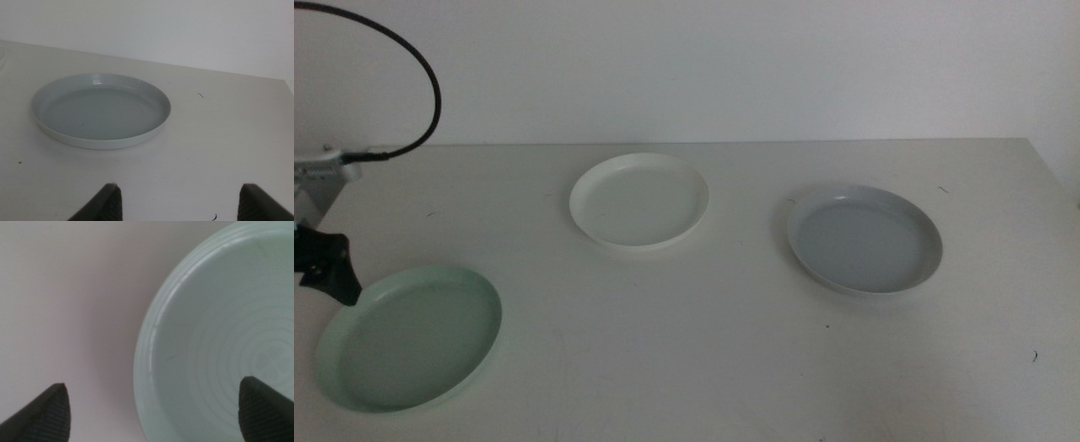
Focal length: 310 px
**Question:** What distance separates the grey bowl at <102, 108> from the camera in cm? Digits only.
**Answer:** 45.2

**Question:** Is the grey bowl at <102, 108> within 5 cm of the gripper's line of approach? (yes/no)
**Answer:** no

